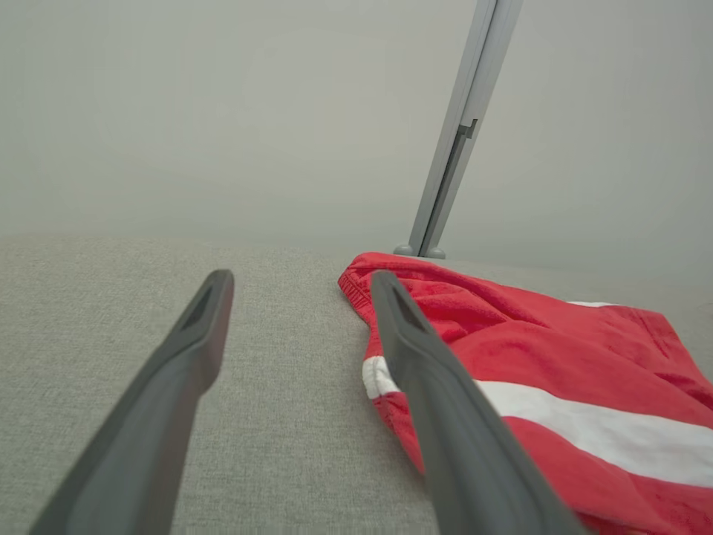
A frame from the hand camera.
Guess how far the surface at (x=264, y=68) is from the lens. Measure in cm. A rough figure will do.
59 cm
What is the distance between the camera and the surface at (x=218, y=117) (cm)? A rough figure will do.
61 cm
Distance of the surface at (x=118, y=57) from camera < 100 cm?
Yes
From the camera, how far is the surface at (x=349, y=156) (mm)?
682 mm
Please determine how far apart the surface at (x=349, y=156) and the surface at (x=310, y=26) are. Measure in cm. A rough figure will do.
22 cm
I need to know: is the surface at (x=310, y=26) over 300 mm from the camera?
Yes
